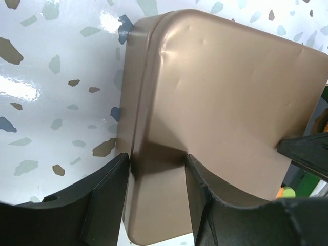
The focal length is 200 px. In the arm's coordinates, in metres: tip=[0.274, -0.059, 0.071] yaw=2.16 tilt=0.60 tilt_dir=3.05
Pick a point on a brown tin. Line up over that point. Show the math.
Brown tin: pixel (231, 92)
Where the gripper would land: (156, 157)
Gap right in the image ≈ 0.055 m
Gap up in the image ≈ 0.046 m
Image right, in the arm's axes = (cos(yaw), sin(yaw)) = (cos(2.16), sin(2.16)) = (-0.556, 0.831)
Image up, in the arm's axes = (-sin(yaw), cos(yaw)) = (-0.831, -0.556)
Move = gap right * image right + gap up * image up = 0.055 * (-0.556, 0.831) + 0.046 * (-0.831, -0.556) = (-0.069, 0.020) m
Goal = tip + move = (0.274, -0.059) + (-0.069, 0.020) = (0.205, -0.039) m
Length of the move = sqrt((-0.069)^2 + 0.020^2) = 0.072 m
Lined up before the move (within 0.02 m)? 0.072 >= 0.02, so no
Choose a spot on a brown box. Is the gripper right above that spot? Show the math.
Brown box: pixel (220, 102)
Where the gripper would land: (156, 157)
Gap right in the image ≈ 0.046 m
Gap up in the image ≈ 0.039 m
Image right, in the arm's axes = (cos(yaw), sin(yaw)) = (cos(2.16), sin(2.16)) = (-0.556, 0.831)
Image up, in the arm's axes = (-sin(yaw), cos(yaw)) = (-0.831, -0.556)
Move = gap right * image right + gap up * image up = 0.046 * (-0.556, 0.831) + 0.039 * (-0.831, -0.556) = (-0.058, 0.017) m
Goal = tip + move = (0.274, -0.059) + (-0.058, 0.017) = (0.216, -0.042) m
Length of the move = sqrt((-0.058)^2 + 0.017^2) = 0.060 m
Lined up (within 0.02 m)? 0.060 >= 0.02, so no
